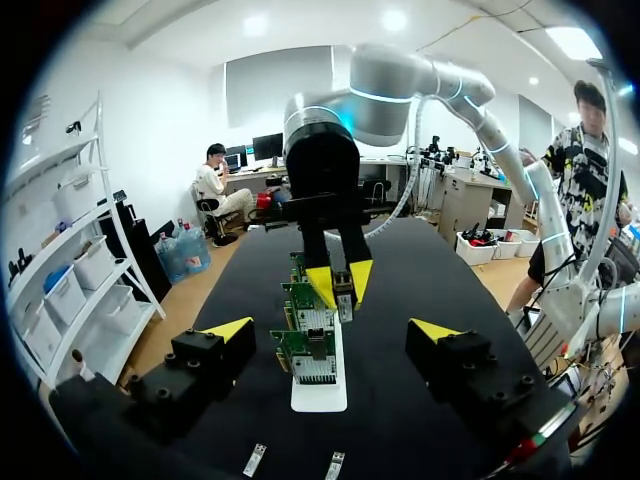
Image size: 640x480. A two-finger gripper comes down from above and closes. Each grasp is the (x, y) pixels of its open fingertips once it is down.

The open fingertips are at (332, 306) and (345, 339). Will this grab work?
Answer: No

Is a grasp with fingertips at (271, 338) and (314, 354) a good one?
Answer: No

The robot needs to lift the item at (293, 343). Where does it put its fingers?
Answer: [[268, 348], [341, 337]]

